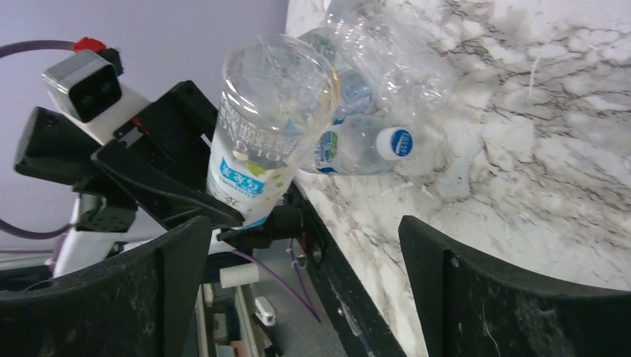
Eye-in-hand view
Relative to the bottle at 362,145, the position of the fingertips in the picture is lower.
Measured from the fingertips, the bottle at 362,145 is 187 millimeters away.
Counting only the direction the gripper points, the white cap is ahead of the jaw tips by 129 millimeters.
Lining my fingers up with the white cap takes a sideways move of 78 millimeters right.
